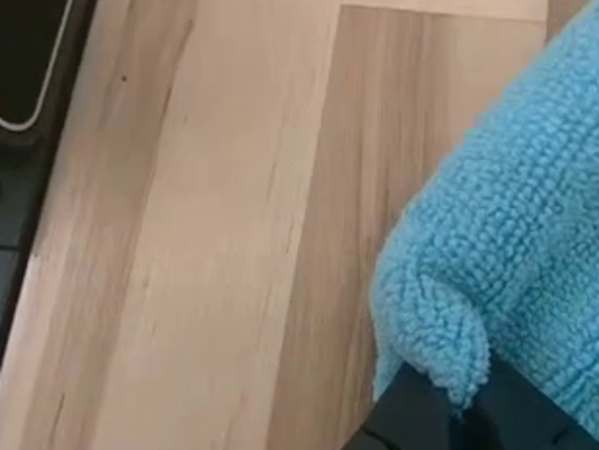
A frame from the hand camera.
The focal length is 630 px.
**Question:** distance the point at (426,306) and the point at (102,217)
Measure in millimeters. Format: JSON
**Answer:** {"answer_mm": 68}

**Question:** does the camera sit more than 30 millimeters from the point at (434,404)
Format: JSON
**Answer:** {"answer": true}

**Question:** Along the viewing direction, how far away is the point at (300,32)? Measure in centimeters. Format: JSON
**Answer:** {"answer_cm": 13.3}

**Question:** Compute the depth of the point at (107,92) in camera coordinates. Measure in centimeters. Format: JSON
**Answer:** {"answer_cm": 13.5}

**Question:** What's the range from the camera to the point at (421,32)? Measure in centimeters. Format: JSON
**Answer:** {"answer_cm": 12.9}

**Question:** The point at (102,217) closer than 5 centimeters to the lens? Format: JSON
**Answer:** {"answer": false}

